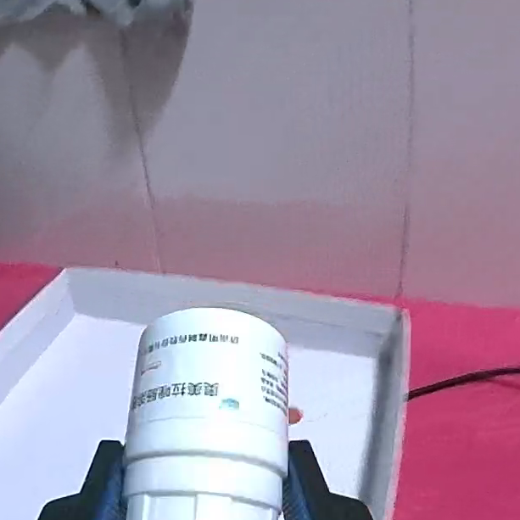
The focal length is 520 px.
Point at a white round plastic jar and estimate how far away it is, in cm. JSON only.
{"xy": [203, 456], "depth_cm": 10.0}
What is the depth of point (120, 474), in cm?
10.8
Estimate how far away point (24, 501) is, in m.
0.27
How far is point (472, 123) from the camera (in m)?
0.30
